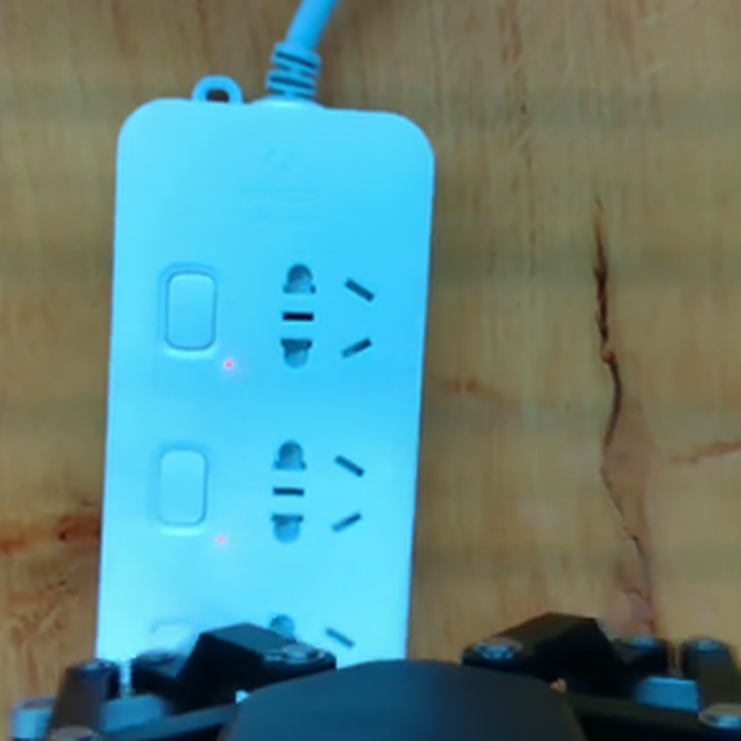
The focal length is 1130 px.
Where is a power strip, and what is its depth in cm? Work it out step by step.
Location: (272, 267)
Edge pixels: (111, 366), (420, 380)
Size in the image = sqrt((420 - 111)**2 + (380 - 366)**2) = 309 px
True size ~ 7.2 cm
Depth = focal length * true size / size in the image = 1130 * 7.2 / 309 = 26.3 cm
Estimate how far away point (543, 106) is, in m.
0.294
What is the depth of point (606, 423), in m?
0.303
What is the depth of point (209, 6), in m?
0.286
